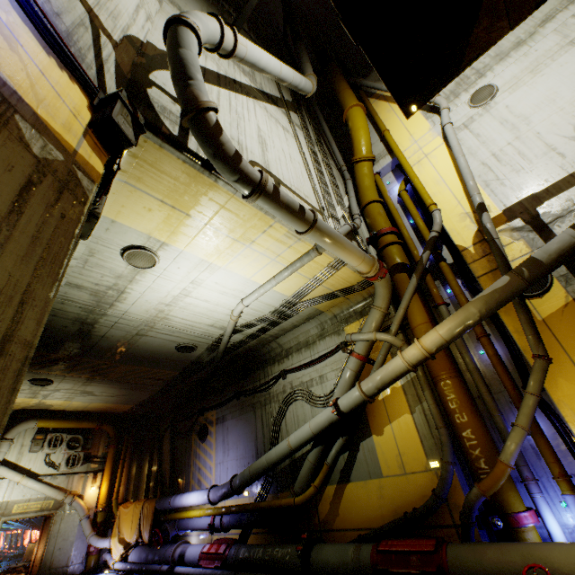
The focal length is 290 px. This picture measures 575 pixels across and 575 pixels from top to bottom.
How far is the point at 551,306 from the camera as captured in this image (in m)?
6.42

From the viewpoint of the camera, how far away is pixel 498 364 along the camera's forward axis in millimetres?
6789

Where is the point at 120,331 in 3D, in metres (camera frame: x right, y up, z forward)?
(-5.73, -1.53, 9.89)

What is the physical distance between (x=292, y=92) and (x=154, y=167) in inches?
433

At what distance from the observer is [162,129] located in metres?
4.84

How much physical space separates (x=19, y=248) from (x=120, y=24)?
197 inches

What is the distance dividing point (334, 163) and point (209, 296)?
8471 mm

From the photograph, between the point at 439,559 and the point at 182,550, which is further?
the point at 182,550

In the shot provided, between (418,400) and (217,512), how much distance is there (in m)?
8.10

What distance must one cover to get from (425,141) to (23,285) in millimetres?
11963

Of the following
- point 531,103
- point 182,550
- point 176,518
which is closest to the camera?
point 531,103

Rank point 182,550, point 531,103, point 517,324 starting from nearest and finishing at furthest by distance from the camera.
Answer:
1. point 517,324
2. point 531,103
3. point 182,550

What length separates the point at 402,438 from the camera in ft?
25.3

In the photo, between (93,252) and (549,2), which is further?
(549,2)

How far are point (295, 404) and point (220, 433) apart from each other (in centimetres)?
481

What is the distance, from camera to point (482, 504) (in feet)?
20.0

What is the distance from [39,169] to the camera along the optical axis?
271cm

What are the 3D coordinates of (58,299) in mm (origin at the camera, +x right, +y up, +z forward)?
(-6381, -338, 8023)

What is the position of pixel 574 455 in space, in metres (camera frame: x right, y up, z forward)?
(5.71, -3.33, 5.71)

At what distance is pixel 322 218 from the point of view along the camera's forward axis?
834 centimetres

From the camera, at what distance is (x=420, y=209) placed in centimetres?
1011

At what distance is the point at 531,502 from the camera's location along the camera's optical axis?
19.6ft
